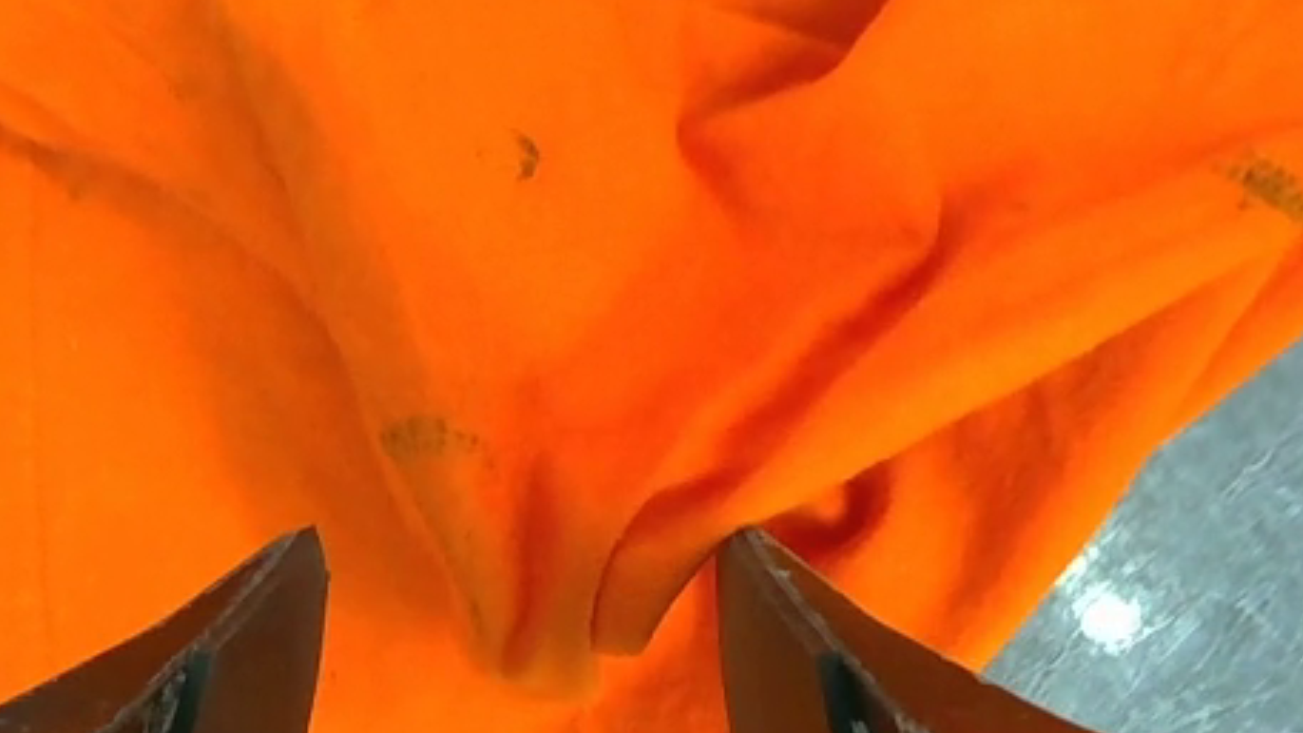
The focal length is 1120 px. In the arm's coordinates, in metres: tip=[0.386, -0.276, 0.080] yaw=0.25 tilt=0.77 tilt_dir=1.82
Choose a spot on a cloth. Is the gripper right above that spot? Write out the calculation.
Cloth: at (891, 109)
Where the gripper would land: (519, 509)
Offset right in the image ≈ 0.057 m
Offset up in the image ≈ 0.063 m
Image right, in the arm's axes = (cos(yaw), sin(yaw)) = (cos(0.25), sin(0.25)) = (0.969, 0.247)
Image up, in the arm's axes = (-sin(yaw), cos(yaw)) = (-0.247, 0.969)
Move = offset right * image right + offset up * image up = 0.057 * (0.969, 0.247) + 0.063 * (-0.247, 0.969) = (0.040, 0.075) m
Goal = tip + move = (0.386, -0.276) + (0.040, 0.075) = (0.426, -0.201) m
Length of the move = sqrt(0.040^2 + 0.075^2) = 0.085 m
Lined up (within 0.02 m)? 0.085 >= 0.02, so no
